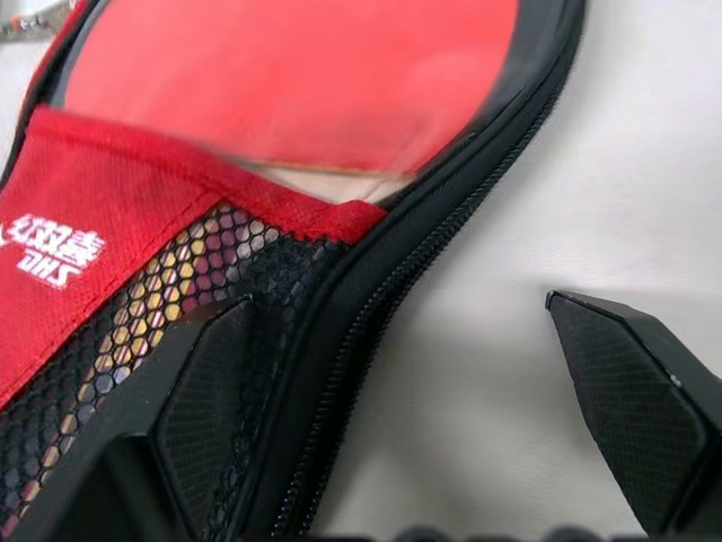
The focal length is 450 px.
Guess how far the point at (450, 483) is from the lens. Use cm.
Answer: 9.7 centimetres
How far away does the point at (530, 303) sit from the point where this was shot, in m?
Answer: 0.106 metres
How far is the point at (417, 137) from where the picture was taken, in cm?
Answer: 10.5 centimetres
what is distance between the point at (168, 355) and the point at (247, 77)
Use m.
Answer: 0.090 metres
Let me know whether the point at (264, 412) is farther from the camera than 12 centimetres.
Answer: no
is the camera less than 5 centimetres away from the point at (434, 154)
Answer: no
